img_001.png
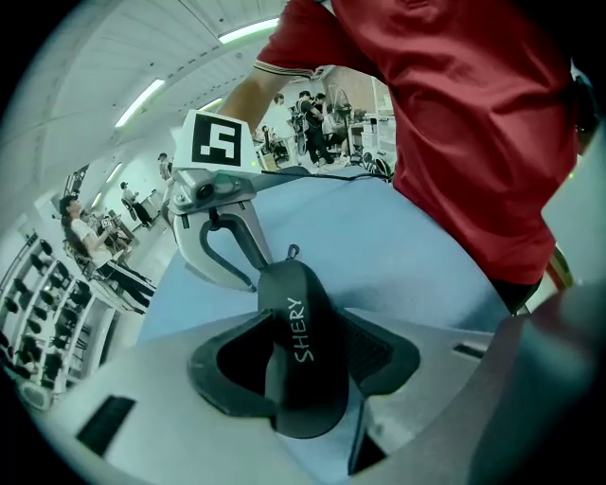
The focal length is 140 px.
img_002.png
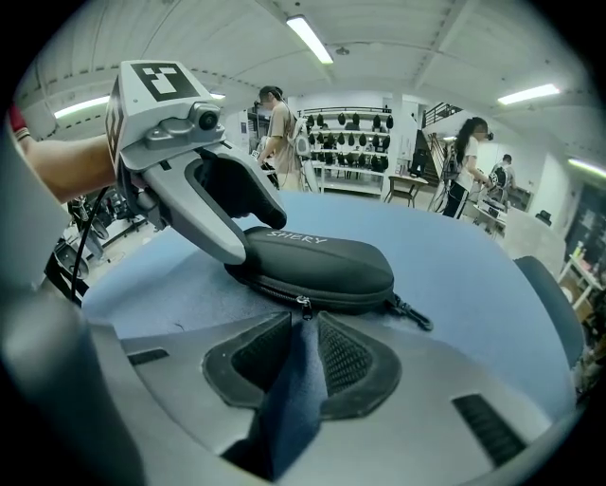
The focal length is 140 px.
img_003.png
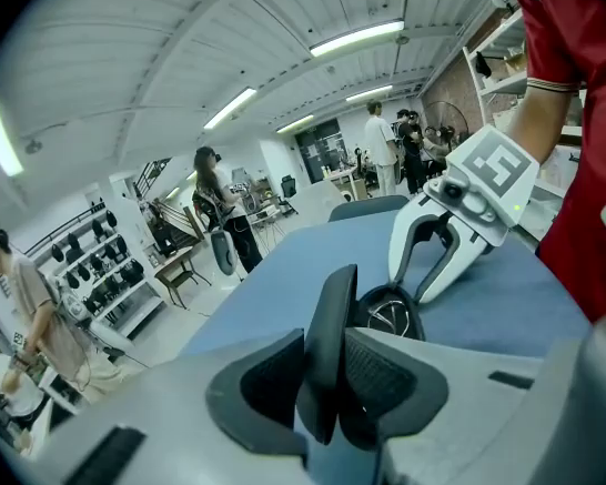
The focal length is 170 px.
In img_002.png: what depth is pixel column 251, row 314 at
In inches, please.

Somewhere near 5.3 inches.

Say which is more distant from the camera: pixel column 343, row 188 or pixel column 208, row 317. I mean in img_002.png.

I'd go with pixel column 343, row 188.

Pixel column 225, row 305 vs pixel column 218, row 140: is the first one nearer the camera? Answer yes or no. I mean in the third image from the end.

no

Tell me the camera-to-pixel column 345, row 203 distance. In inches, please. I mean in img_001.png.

It's 12.1 inches away.

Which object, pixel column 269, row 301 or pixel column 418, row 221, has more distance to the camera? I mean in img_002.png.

Pixel column 418, row 221, I'd say.

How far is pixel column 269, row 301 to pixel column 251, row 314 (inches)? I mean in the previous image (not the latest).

Somewhere around 0.9 inches.

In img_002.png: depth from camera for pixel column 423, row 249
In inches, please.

8.1 inches, roughly.

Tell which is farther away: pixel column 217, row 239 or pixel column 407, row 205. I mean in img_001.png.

The more distant is pixel column 217, row 239.

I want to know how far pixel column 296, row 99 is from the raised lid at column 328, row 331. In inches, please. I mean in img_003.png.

approx 203.1 inches

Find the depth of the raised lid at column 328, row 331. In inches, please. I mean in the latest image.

Somewhere near 4.1 inches.

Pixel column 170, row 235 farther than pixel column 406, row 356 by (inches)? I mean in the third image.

159.5 inches more distance.

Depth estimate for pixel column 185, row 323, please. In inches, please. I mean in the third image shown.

Roughly 72.8 inches.

